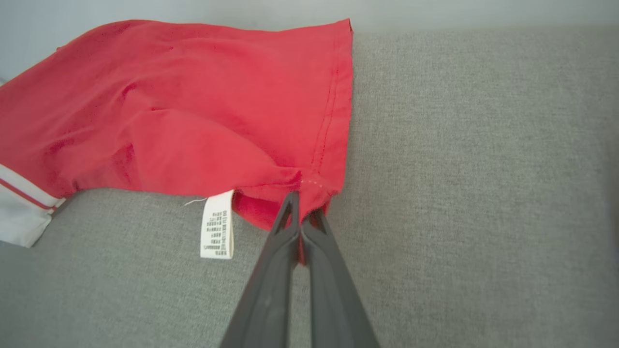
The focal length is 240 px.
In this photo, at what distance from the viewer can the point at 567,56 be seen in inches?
7.06

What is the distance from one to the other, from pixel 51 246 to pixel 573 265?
0.37 m

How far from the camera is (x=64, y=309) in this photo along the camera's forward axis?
0.17 meters

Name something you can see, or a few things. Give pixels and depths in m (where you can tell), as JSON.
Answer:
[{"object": "white care label", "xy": [217, 231], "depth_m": 0.115}, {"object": "garment", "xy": [193, 111]}]

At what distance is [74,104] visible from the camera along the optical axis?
23.4 centimetres

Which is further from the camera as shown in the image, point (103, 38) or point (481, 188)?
point (103, 38)

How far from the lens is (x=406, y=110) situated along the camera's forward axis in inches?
7.06

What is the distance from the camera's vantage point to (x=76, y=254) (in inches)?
7.25

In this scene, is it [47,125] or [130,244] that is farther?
[47,125]

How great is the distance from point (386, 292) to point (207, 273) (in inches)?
4.44

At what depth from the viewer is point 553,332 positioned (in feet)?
0.36

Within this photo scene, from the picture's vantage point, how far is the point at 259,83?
0.692 ft

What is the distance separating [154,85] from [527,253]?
312 millimetres

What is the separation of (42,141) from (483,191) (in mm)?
366

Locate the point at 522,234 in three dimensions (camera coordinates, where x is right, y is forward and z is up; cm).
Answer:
(12.1, 13.1, -3.5)

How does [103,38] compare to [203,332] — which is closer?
[203,332]

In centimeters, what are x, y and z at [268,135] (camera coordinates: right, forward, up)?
(-3.1, 18.1, 2.9)

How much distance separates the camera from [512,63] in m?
0.18
